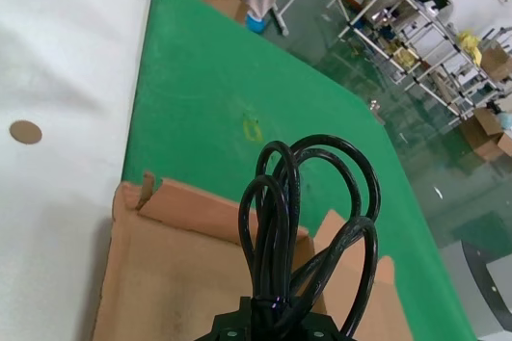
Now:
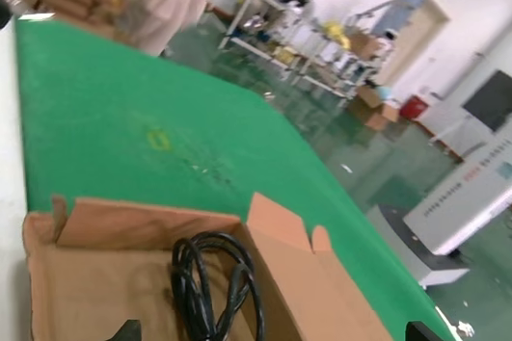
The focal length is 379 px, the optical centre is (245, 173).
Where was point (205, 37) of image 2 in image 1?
[327, 22]
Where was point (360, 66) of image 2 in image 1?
[487, 86]
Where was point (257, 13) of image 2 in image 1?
[388, 7]
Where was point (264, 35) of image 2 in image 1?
[388, 31]
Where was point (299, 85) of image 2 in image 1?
[412, 91]
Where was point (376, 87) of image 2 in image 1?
[499, 112]
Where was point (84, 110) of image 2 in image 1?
[192, 87]
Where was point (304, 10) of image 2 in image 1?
[439, 13]
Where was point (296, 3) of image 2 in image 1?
[432, 4]
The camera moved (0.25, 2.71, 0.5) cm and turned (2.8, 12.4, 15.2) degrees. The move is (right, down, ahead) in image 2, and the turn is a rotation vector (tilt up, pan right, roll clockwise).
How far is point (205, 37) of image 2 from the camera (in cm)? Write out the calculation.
Match in image 1: (327, 22)
Lens distortion: small
Corrected for the turn = (327, 22) rotated by (-2.8, -12.4, -15.2) degrees = (205, 40)
Parallax in y = 40 − 37 = 3 px, too small to triangulate
Depth ≈ 427.2 cm
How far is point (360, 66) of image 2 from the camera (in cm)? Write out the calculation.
Match in image 1: (487, 86)
Lens distortion: small
Corrected for the turn = (487, 86) rotated by (-2.8, -12.4, -15.2) degrees = (358, 69)
Parallax in y = 69 − 66 = 3 px, too small to triangulate
Depth ≈ 533.2 cm
